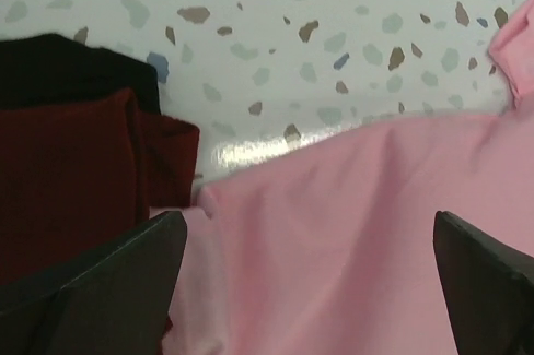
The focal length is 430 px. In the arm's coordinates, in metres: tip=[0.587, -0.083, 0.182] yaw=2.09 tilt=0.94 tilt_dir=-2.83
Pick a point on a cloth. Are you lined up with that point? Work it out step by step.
Cloth: pixel (45, 69)
Where the gripper would land if lowered straight down: (252, 198)
Error right in the picture: about -0.126 m
Error up in the picture: about 0.078 m
Picture right, in the arm's axes = (cos(yaw), sin(yaw)) = (cos(2.09), sin(2.09)) = (-0.496, 0.868)
Picture up, in the arm's axes = (-sin(yaw), cos(yaw)) = (-0.868, -0.496)
Move = error right * picture right + error up * picture up = -0.126 * (-0.496, 0.868) + 0.078 * (-0.868, -0.496) = (-0.005, -0.148) m
Target = tip + move = (0.587, -0.083) + (-0.005, -0.148) = (0.582, -0.231) m
Distance to move = sqrt((-0.005)^2 + (-0.148)^2) = 0.148 m
Lined up (within 0.02 m)? 0.148 >= 0.02, so no
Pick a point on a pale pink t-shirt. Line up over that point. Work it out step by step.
Pale pink t-shirt: pixel (308, 306)
Where the gripper would land if lowered straight down: (252, 198)
Error right in the picture: about 0.042 m
Error up in the picture: about -0.079 m
Picture right, in the arm's axes = (cos(yaw), sin(yaw)) = (cos(2.09), sin(2.09)) = (-0.496, 0.868)
Picture up, in the arm's axes = (-sin(yaw), cos(yaw)) = (-0.868, -0.496)
Move = error right * picture right + error up * picture up = 0.042 * (-0.496, 0.868) + (-0.079) * (-0.868, -0.496) = (0.048, 0.076) m
Target = tip + move = (0.587, -0.083) + (0.048, 0.076) = (0.635, -0.007) m
Distance to move = sqrt(0.048^2 + 0.076^2) = 0.090 m
Lined up already (within 0.02 m)? 0.090 >= 0.02, so no
